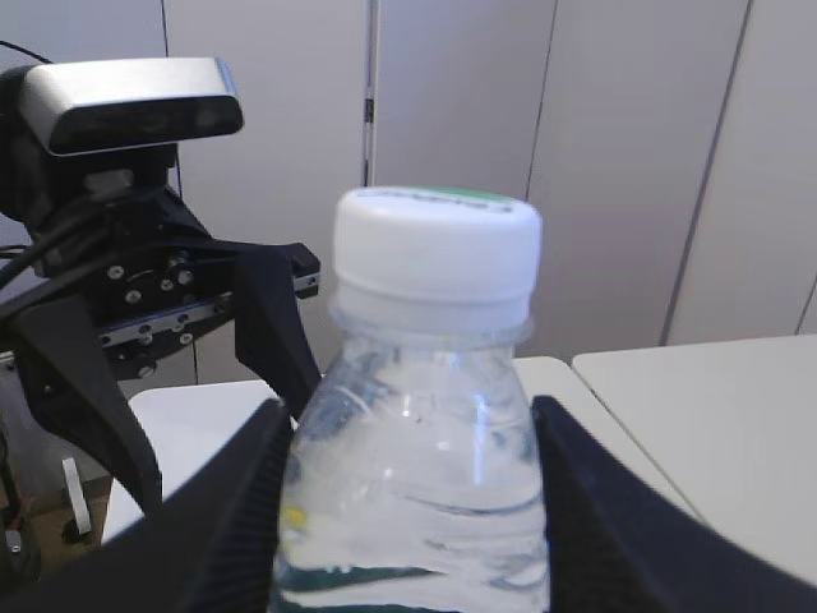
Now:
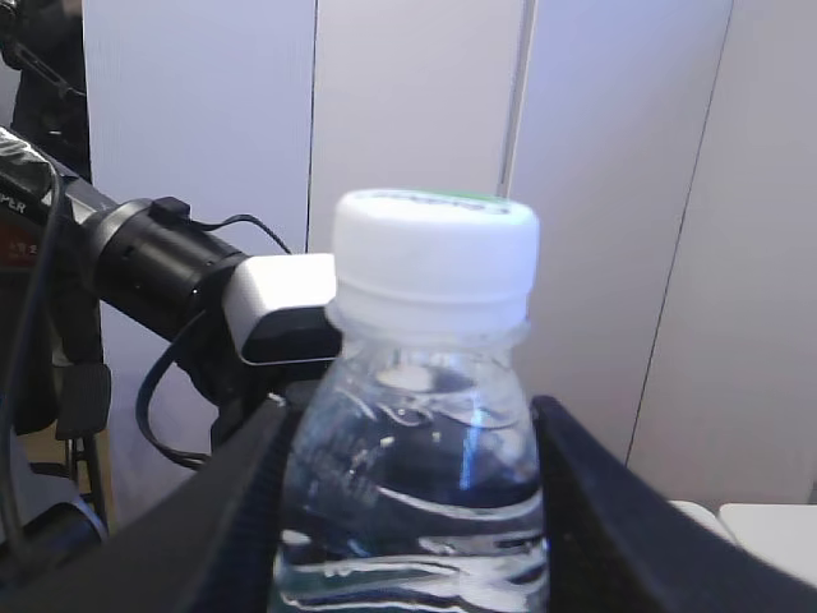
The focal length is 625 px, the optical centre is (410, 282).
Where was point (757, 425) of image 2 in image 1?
[610, 293]
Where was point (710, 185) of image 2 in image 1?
[562, 75]
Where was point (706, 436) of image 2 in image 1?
[568, 307]
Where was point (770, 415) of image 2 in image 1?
[620, 283]
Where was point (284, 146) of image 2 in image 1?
[134, 49]
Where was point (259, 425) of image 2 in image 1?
on the gripper
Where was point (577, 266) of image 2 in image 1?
[447, 160]
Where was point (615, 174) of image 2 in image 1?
[476, 67]
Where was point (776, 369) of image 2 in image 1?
[624, 242]
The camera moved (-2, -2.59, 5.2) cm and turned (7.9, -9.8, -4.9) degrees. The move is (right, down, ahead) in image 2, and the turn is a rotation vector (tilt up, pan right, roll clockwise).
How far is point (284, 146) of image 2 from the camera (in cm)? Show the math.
Match in image 1: (134, 49)
Lens distortion: small
Corrected for the turn = (134, 49) rotated by (-7.9, 9.8, 4.9) degrees = (277, 137)
Parallax in y = 137 − 146 = -9 px, too small to triangulate
Estimated depth ≈ 122.5 cm
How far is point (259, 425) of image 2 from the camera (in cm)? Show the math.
Match in image 1: it moves with the camera, so can't triangulate
Estimated depth ≈ 10.2 cm
